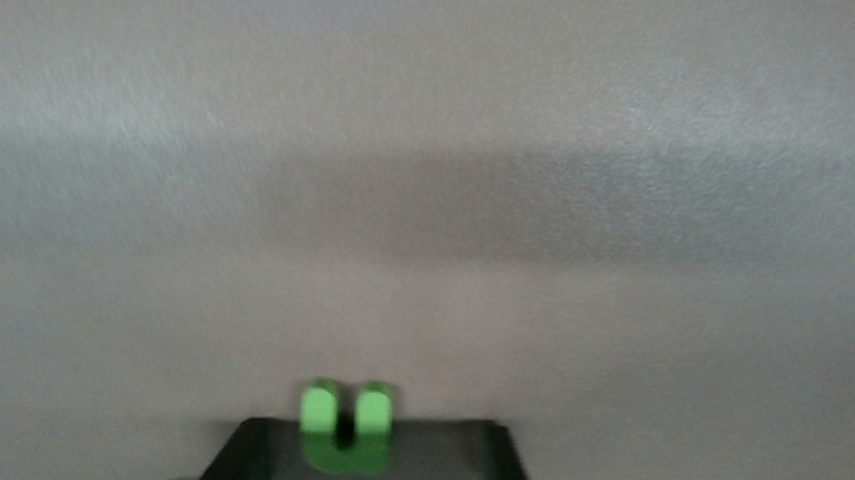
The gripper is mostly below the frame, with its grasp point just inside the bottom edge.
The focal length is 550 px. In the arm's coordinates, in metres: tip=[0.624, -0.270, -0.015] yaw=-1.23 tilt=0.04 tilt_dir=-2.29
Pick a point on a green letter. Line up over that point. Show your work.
Green letter: pixel (347, 458)
Where the gripper would land: (374, 464)
Gap right in the image ≈ -0.006 m
Gap up in the image ≈ 0.012 m
Image right, in the arm's axes = (cos(yaw), sin(yaw)) = (cos(-1.23), sin(-1.23)) = (0.334, -0.942)
Image up, in the arm's axes = (-sin(yaw), cos(yaw)) = (0.942, 0.334)
Move = gap right * image right + gap up * image up = -0.006 * (0.334, -0.942) + 0.012 * (0.942, 0.334) = (0.009, 0.010) m
Goal = tip + move = (0.624, -0.270) + (0.009, 0.010) = (0.633, -0.260) m
Length of the move = sqrt(0.009^2 + 0.010^2) = 0.013 m
Already lined up (within 0.02 m)? 0.013 < 0.02, so yes
